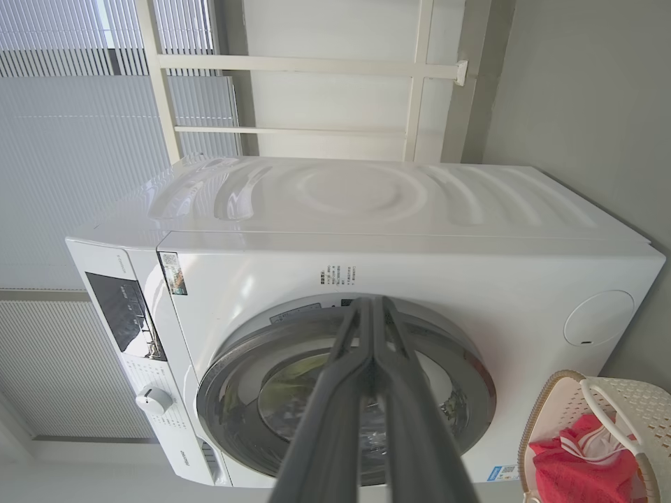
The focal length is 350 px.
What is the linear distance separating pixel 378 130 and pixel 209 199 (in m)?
0.675

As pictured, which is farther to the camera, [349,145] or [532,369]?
[349,145]

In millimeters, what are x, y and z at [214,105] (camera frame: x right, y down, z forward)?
(-364, -447, 1068)

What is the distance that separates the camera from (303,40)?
3.199 feet

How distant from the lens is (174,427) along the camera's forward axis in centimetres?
63.3

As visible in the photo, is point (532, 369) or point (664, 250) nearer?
point (664, 250)

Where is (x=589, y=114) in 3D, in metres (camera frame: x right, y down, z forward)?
(0.442, -0.239, 0.554)

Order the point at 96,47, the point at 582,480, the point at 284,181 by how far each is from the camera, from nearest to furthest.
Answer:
the point at 582,480 → the point at 284,181 → the point at 96,47

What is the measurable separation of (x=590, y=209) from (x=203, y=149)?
3.490 ft

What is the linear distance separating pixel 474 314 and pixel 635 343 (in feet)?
0.827

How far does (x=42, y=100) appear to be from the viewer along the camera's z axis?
1.111m

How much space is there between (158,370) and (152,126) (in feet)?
2.874

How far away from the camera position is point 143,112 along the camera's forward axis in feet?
3.642

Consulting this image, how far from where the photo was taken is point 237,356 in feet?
1.470

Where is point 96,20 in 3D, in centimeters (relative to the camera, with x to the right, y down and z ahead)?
(-68.3, -66.2, 99.6)

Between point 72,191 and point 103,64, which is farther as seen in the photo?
point 72,191

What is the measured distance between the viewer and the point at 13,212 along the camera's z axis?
130.6cm

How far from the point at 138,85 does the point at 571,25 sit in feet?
3.767

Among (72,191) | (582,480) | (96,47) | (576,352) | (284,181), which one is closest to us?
(582,480)

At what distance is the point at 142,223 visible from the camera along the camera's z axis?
48.6cm

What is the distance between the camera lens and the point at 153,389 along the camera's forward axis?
1.890 ft

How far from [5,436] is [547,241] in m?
2.617

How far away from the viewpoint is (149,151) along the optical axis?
3.832 feet
